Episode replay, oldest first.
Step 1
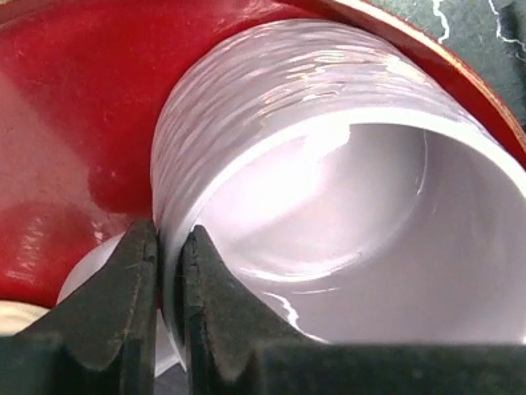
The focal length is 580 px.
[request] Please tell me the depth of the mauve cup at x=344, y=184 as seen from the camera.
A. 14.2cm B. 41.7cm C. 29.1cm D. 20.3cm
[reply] D. 20.3cm
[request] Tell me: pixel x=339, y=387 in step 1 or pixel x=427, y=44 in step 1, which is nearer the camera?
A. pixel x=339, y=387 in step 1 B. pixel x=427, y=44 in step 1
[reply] A. pixel x=339, y=387 in step 1
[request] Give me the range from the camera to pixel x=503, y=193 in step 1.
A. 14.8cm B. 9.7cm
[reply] A. 14.8cm
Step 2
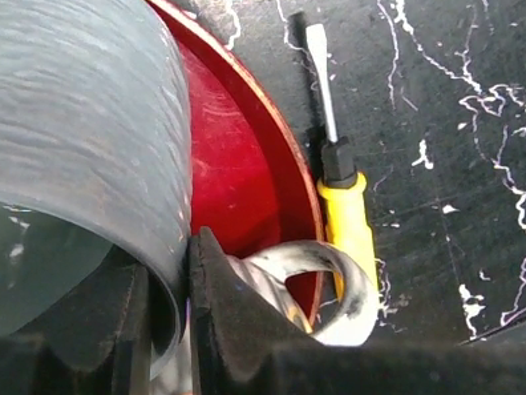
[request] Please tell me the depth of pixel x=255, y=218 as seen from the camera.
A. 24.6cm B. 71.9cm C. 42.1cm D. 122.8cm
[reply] A. 24.6cm
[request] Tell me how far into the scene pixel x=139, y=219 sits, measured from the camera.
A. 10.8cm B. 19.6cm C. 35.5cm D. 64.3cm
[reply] A. 10.8cm
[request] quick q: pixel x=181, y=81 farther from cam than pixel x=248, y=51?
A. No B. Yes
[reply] A. No
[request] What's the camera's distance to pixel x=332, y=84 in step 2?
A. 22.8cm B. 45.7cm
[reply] A. 22.8cm
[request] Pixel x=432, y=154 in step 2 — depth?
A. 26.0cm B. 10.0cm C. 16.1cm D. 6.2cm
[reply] A. 26.0cm
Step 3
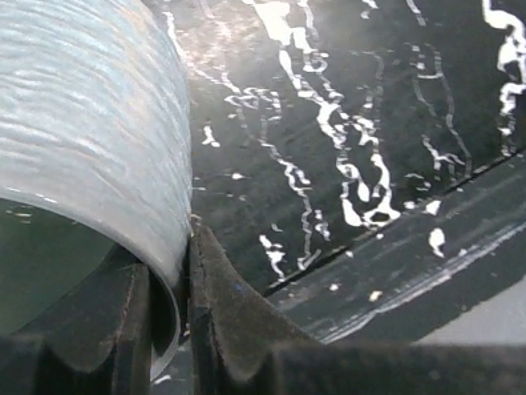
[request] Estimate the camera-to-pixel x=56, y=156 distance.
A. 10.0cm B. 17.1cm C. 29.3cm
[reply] A. 10.0cm
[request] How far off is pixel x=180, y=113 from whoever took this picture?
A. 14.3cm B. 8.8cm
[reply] A. 14.3cm
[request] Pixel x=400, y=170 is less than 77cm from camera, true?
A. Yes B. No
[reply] A. Yes
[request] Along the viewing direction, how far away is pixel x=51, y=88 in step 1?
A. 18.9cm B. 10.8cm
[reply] A. 18.9cm
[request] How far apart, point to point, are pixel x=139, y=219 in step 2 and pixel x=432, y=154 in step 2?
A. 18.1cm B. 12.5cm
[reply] A. 18.1cm
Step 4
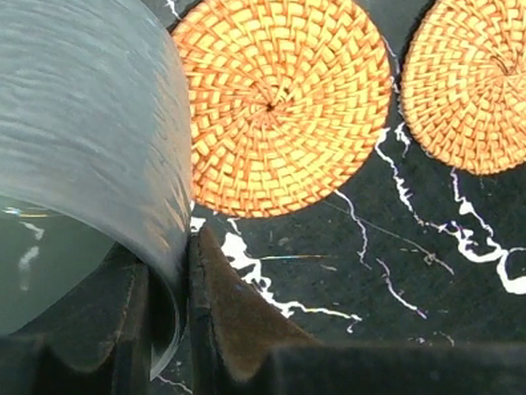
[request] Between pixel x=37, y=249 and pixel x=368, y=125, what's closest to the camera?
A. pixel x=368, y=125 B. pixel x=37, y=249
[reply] B. pixel x=37, y=249
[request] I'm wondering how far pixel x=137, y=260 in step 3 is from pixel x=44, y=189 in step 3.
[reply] 2.2cm
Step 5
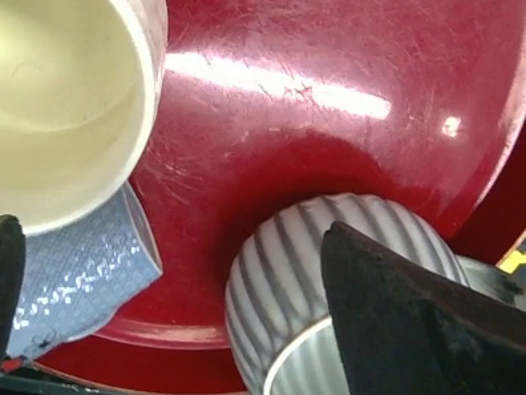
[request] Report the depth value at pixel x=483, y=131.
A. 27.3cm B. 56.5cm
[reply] A. 27.3cm
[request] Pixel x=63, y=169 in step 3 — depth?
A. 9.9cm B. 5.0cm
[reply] A. 9.9cm
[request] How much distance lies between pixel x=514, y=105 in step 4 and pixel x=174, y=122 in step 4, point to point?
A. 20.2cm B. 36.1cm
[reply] A. 20.2cm
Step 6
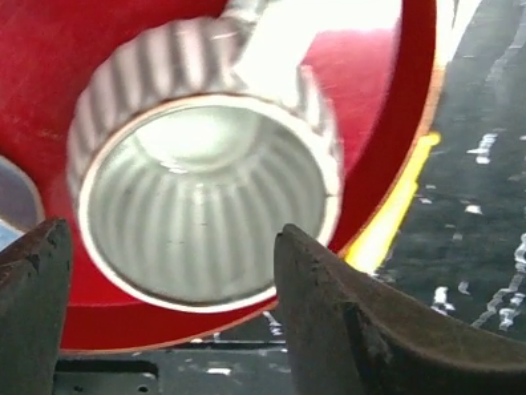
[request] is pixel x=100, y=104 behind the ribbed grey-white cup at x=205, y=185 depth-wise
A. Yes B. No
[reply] B. No
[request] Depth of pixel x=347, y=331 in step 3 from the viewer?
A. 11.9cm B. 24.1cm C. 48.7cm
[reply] C. 48.7cm
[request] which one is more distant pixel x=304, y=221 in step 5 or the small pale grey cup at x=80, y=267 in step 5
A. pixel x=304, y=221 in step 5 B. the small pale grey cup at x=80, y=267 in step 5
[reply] A. pixel x=304, y=221 in step 5
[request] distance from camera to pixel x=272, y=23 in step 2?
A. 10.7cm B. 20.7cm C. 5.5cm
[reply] B. 20.7cm
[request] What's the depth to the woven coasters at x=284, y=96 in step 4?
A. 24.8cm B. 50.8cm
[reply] A. 24.8cm
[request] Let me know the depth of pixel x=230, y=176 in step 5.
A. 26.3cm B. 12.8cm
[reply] A. 26.3cm
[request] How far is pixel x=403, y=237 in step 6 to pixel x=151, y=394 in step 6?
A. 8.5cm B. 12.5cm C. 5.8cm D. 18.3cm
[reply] D. 18.3cm
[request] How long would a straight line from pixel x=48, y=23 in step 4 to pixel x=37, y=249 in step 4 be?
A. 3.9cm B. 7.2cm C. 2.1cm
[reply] B. 7.2cm
